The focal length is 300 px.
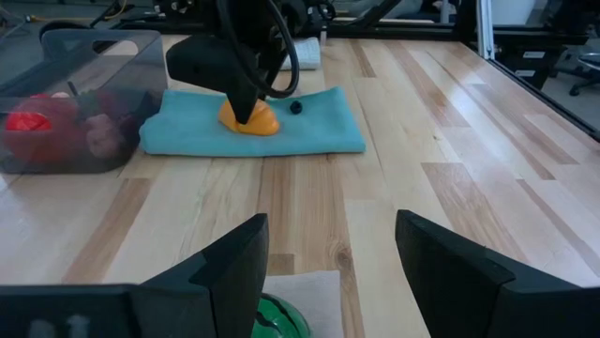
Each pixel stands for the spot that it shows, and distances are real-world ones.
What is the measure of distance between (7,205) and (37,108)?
89 millimetres

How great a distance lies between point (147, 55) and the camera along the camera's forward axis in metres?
0.340

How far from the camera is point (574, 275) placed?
0.222 meters

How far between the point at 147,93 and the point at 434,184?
32.9cm

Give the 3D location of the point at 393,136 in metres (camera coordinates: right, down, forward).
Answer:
(0.108, -0.042, 0.363)

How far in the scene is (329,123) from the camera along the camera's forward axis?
35.4 centimetres

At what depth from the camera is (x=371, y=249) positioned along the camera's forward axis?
236 millimetres

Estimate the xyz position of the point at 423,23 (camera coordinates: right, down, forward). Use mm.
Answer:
(280, -347, 703)

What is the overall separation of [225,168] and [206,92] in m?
0.182

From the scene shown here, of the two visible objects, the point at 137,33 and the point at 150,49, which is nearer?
the point at 150,49

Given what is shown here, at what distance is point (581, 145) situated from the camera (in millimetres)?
361

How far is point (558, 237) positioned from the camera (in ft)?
0.820

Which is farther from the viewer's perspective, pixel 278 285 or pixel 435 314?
pixel 278 285

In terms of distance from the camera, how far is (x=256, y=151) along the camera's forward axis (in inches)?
12.51

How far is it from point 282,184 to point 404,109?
0.226 m

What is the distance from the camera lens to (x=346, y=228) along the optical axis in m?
0.252

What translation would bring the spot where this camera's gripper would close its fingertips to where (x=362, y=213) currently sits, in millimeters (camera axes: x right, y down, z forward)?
(41, 17, 155)

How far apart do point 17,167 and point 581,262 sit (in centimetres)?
49.3

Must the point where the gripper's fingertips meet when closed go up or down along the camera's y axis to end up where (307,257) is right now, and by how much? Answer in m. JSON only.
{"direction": "down", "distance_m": 0.045}

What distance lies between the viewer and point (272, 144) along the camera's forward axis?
1.064 ft

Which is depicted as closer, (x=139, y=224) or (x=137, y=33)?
(x=139, y=224)

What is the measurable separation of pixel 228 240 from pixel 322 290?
11.8cm

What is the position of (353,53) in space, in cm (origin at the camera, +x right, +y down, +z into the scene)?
(9.9, -22.9, 58.9)

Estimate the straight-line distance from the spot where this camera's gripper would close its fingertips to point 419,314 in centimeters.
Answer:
13.2

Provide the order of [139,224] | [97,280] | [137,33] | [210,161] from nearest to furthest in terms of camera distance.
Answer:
[97,280] < [139,224] < [210,161] < [137,33]

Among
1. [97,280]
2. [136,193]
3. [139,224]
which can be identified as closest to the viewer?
[97,280]

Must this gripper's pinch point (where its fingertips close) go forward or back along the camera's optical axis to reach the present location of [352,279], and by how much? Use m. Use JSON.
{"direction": "forward", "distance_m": 0.106}
